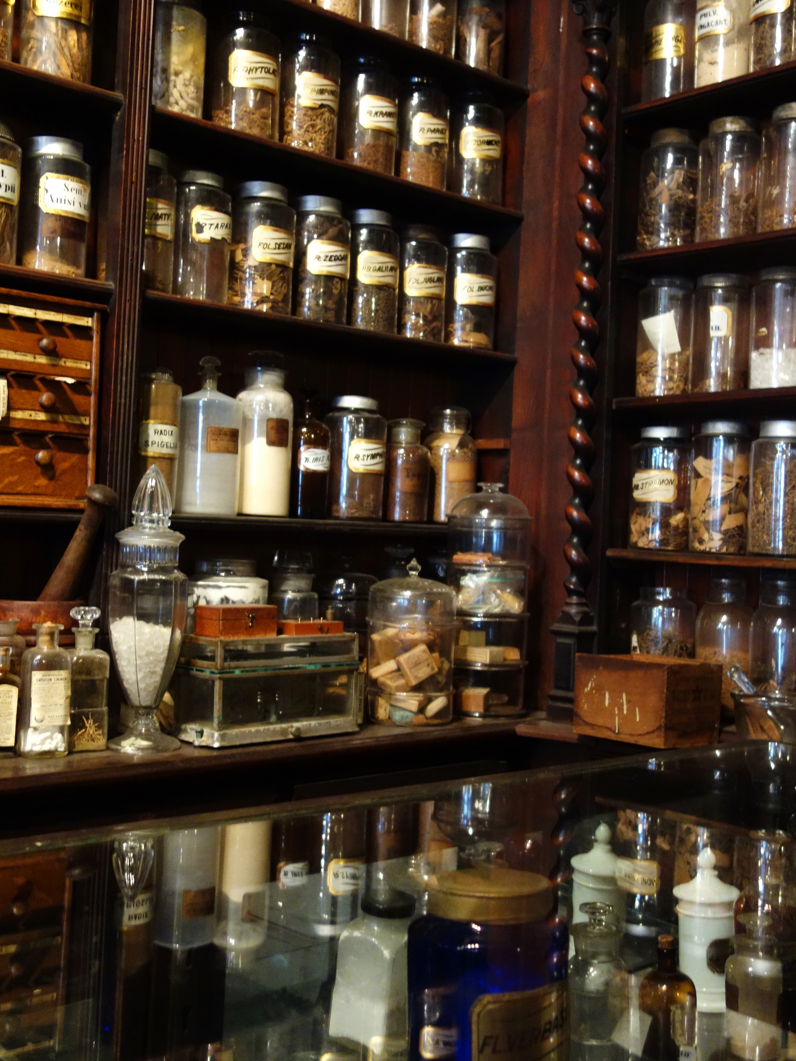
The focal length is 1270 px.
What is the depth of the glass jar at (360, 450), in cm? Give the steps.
Edges: (356, 395), (356, 518)
Physical span: about 26.8 cm
Span in pixels = 518 - 395 = 123 px
Depth = focal length * physical span / span in pixels = 1270 * 26.8 / 123 = 276.7 cm
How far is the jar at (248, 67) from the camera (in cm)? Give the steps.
Edges: (244, 11), (244, 132)
Physical span: about 22.9 cm
Span in pixels = 132 - 11 = 121 px
Depth = focal length * physical span / span in pixels = 1270 * 22.9 / 121 = 240.4 cm
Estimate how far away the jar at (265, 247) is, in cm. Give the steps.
Edges: (267, 181), (258, 310)
Physical span: about 24.8 cm
Span in pixels = sqrt((267 - 258)^2 + (310 - 181)^2) = 129 px
Depth = focal length * physical span / span in pixels = 1270 * 24.8 / 129 = 244.2 cm
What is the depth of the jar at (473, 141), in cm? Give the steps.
Edges: (479, 92), (475, 198)
Physical span: about 23.6 cm
Span in pixels = sqrt((479 - 475)^2 + (198 - 92)^2) = 106 px
Depth = focal length * physical span / span in pixels = 1270 * 23.6 / 106 = 282.8 cm
